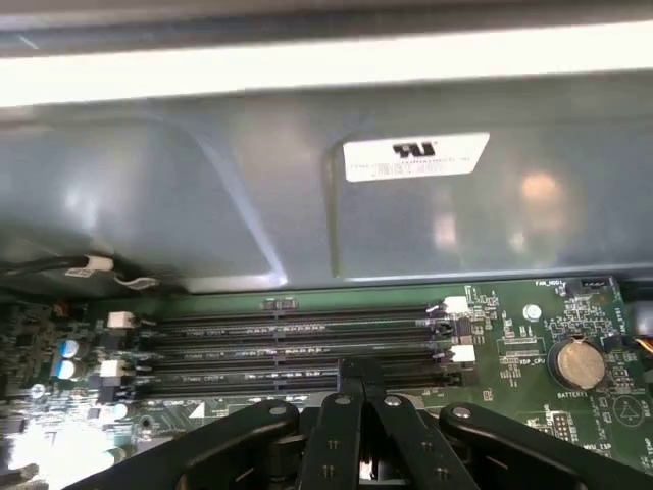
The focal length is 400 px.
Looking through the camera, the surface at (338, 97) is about 7 cm away.
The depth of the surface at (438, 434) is 9 cm.
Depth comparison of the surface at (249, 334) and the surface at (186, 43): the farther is the surface at (249, 334).
